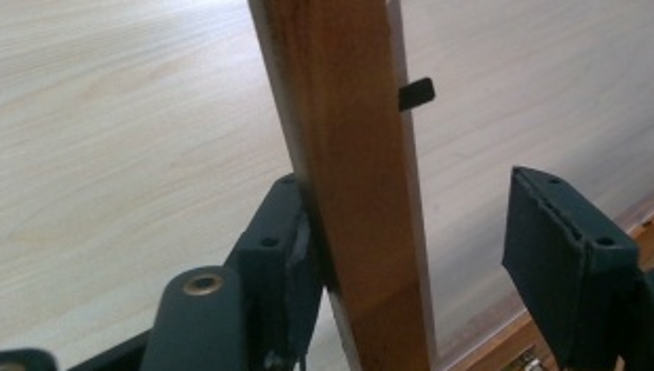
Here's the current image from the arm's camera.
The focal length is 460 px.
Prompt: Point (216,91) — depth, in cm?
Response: 25.7 cm.

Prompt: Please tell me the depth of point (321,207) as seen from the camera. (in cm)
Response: 6.9 cm.

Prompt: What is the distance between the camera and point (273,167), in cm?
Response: 23.2 cm.

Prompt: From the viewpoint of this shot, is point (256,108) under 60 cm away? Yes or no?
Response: Yes.

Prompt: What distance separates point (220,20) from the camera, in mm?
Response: 292 mm.

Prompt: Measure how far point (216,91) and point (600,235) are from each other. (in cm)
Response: 22.7 cm.

